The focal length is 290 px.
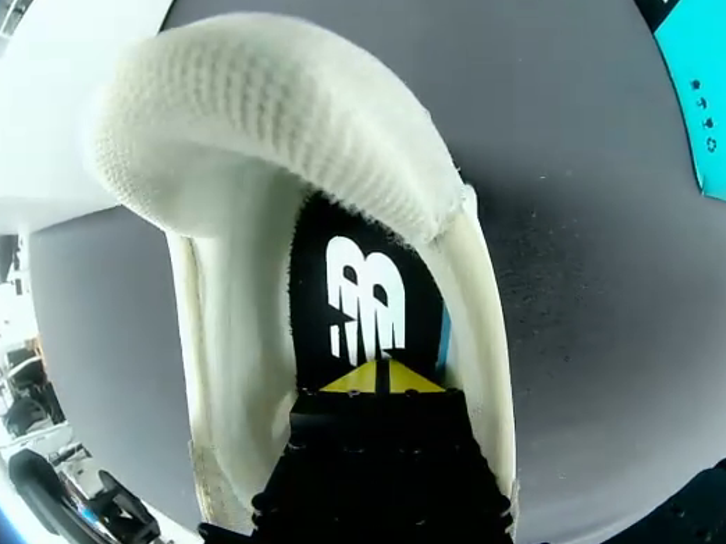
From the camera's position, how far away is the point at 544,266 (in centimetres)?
11.9

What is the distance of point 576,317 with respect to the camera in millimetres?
118

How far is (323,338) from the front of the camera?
11.0 cm

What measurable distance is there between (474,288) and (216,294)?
8.1 centimetres

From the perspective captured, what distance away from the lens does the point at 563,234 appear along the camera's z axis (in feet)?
0.377

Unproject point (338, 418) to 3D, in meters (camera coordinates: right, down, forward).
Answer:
(-0.007, 0.038, 0.071)

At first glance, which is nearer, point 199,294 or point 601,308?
point 199,294

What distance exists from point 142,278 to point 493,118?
23.5 cm

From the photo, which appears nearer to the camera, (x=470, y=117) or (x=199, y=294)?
(x=199, y=294)

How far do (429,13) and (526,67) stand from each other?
62 millimetres

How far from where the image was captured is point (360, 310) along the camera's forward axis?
103 millimetres

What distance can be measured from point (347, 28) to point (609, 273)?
194 millimetres

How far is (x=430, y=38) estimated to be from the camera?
11.5 cm

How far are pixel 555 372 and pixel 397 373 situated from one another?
0.308 ft

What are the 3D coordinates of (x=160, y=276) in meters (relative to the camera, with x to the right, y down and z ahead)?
(-0.132, 0.005, 0.160)

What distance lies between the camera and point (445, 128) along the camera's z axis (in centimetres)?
12.0

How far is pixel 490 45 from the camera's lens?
0.359 ft

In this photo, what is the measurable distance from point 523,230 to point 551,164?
0.119 feet

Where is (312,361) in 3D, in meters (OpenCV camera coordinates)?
(-0.021, 0.036, 0.114)

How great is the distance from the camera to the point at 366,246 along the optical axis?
0.320ft

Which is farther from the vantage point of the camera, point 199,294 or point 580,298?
point 580,298
